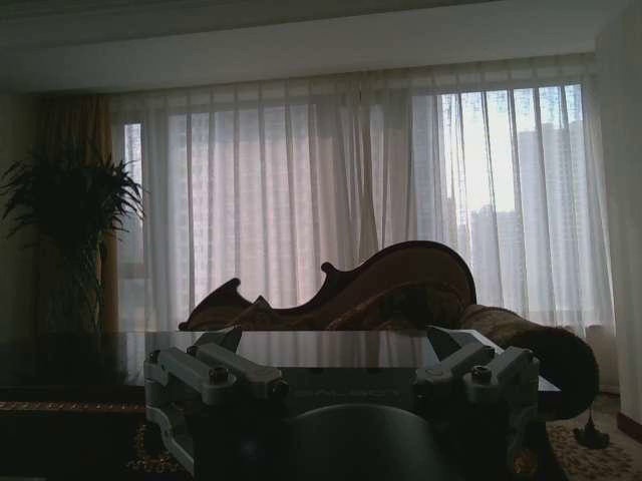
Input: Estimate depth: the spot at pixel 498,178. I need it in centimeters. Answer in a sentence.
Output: Along the camera's viewing axis, the spot at pixel 498,178 is 276.9 cm out.
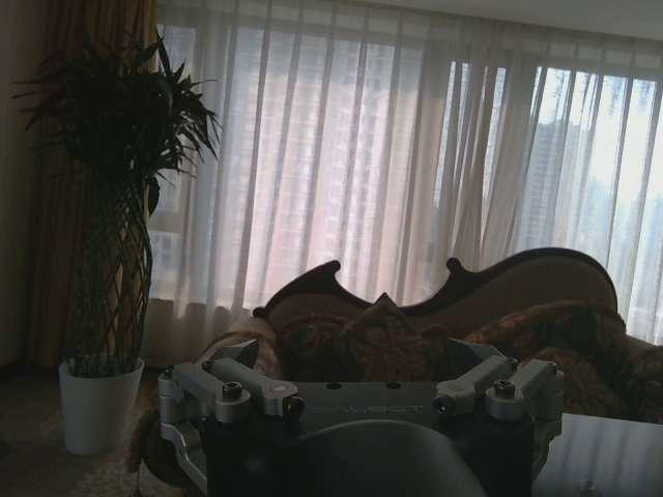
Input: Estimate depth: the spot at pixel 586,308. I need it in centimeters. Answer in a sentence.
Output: Along the camera's viewing axis, the spot at pixel 586,308 is 165.8 cm out.
